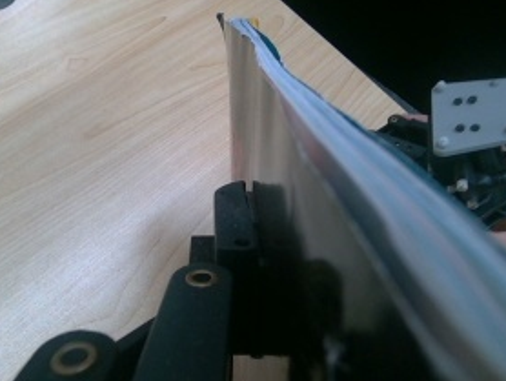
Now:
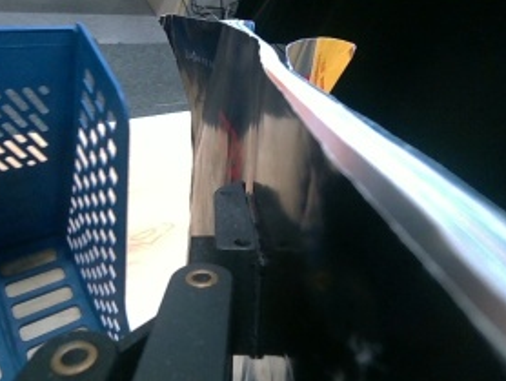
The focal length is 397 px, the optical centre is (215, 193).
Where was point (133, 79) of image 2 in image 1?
out of view
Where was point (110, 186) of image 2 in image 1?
out of view
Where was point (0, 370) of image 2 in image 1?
out of view
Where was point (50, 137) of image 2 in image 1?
out of view
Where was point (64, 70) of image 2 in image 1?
out of view
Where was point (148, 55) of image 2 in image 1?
out of view
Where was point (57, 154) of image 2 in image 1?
out of view
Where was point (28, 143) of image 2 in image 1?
out of view
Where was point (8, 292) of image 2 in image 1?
out of view
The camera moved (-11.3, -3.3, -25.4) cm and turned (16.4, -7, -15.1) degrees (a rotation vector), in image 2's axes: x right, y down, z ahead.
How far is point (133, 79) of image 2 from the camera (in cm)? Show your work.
Match in image 1: out of view, so can't triangulate
Estimated depth ~ 158.4 cm
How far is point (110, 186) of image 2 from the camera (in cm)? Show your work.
Match in image 1: out of view, so can't triangulate
Estimated depth ~ 27.4 cm
